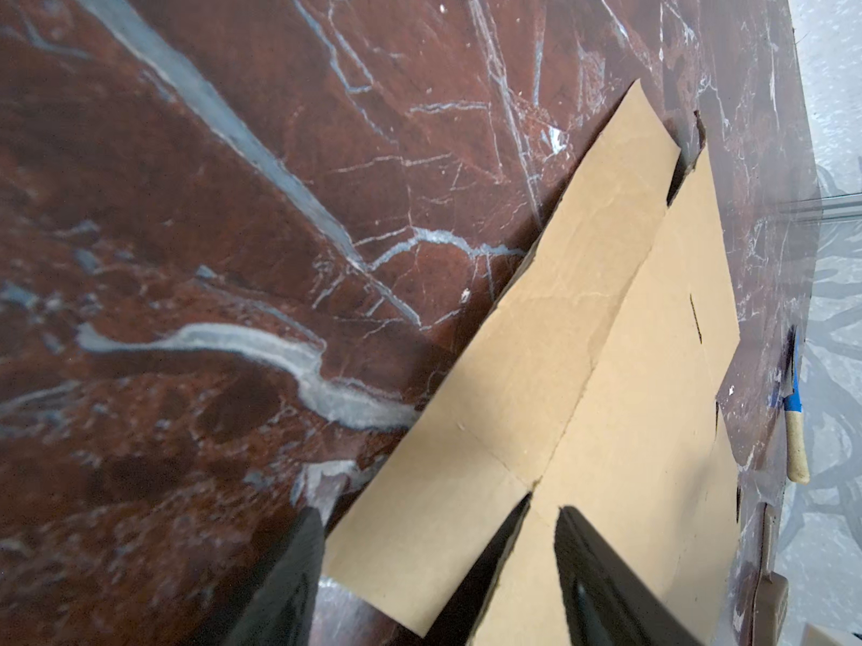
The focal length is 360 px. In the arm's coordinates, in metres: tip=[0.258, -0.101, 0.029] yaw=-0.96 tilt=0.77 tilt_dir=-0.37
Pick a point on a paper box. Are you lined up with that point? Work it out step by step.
Paper box: at (621, 392)
Spot straight below the gripper: (398, 503)
Gap right in the image ~ 0.130 m
Gap up in the image ~ 0.011 m
Image right, in the arm's axes = (cos(yaw), sin(yaw)) = (cos(-0.96), sin(-0.96)) = (0.574, -0.819)
Image up, in the arm's axes = (-sin(yaw), cos(yaw)) = (0.819, 0.574)
Move = gap right * image right + gap up * image up = 0.130 * (0.574, -0.819) + 0.011 * (0.819, 0.574) = (0.084, -0.100) m
Target = tip + move = (0.258, -0.101) + (0.084, -0.100) = (0.342, -0.201) m
Distance to move = sqrt(0.084**2 + (-0.100)**2) = 0.131 m
Lined up (within 0.02 m)? 0.131 >= 0.02, so no
